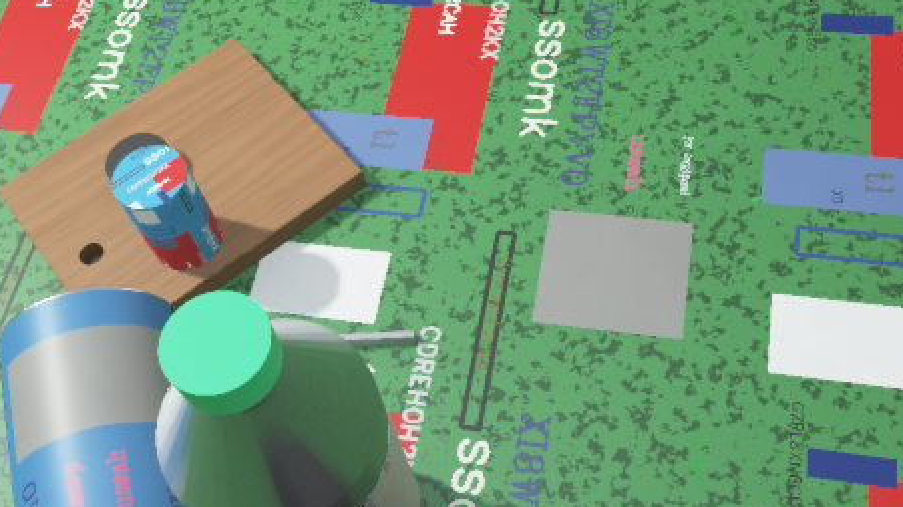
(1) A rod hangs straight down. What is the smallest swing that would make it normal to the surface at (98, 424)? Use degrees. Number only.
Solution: 14
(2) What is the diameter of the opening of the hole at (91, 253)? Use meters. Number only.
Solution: 0.012
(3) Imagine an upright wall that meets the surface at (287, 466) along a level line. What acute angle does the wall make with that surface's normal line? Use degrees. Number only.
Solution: 59
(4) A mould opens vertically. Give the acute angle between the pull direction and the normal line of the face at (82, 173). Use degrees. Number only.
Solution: 0
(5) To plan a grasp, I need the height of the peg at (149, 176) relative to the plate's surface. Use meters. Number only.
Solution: 0.053
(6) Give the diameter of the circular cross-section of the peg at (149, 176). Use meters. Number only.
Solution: 0.032
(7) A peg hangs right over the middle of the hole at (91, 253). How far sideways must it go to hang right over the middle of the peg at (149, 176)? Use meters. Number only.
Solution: 0.047
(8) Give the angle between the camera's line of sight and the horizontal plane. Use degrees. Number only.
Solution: 59
